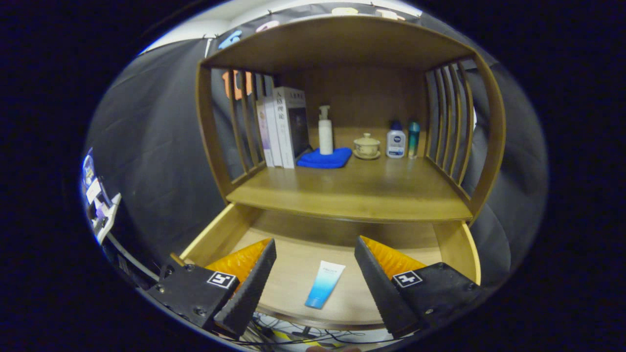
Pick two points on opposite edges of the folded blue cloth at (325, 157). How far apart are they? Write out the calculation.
Real span ≈ 15.0 cm
Endpoints: (299, 159), (349, 157)
Span in pixels = √((349 - 299)² + (159 - 157)²) = 50 px
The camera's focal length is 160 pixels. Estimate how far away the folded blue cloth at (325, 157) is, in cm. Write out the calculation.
Distance = focal length · real span / span in pixels = 160 · 15.0 / 50 = 48.0 cm
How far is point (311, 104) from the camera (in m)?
0.490
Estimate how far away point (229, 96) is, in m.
0.311
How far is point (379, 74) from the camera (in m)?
0.370
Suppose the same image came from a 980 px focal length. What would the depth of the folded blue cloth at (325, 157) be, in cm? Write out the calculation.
Distance = focal length · real span / span in pixels = 980 · 15.0 / 50 = 294.0 cm
